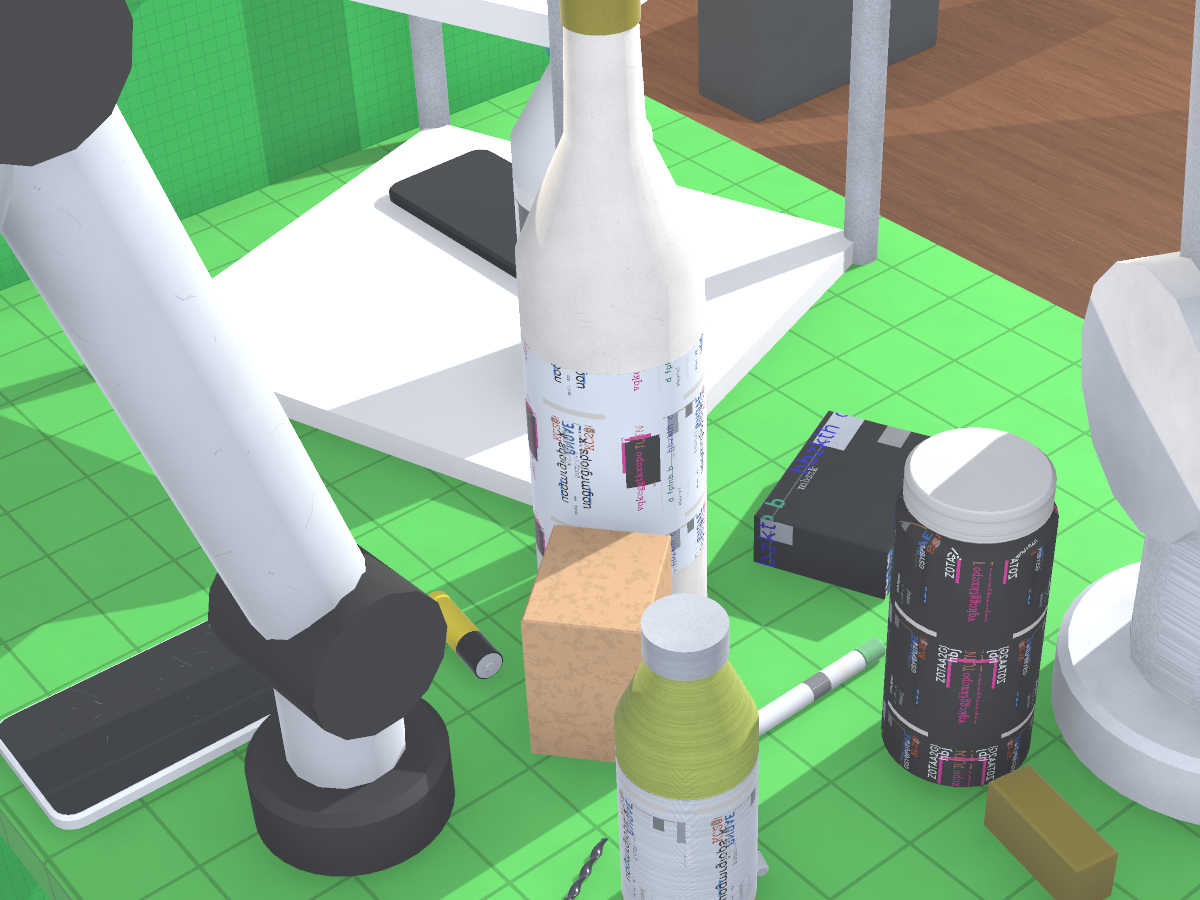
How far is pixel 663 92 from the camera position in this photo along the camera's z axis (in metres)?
2.74

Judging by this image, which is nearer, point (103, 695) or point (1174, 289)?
point (1174, 289)

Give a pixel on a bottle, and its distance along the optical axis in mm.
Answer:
(614,312), 774 mm

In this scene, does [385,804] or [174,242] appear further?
[385,804]

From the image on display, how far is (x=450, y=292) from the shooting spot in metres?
1.10

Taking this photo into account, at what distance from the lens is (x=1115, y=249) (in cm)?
236.6

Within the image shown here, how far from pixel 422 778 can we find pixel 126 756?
13.8cm

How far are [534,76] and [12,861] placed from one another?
634mm

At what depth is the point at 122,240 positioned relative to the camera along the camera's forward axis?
586 millimetres

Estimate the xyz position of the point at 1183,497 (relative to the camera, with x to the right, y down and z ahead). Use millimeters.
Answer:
(206, 17, 706)

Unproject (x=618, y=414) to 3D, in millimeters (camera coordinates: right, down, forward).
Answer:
(7, -14, 803)

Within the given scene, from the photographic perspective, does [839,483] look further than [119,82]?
Yes

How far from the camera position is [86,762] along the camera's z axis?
828mm

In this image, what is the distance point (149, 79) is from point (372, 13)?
15.3 cm

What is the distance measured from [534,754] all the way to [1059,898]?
21.9cm

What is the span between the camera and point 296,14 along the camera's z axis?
1.19m

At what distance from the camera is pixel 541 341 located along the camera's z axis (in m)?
0.80

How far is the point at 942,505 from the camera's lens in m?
0.73
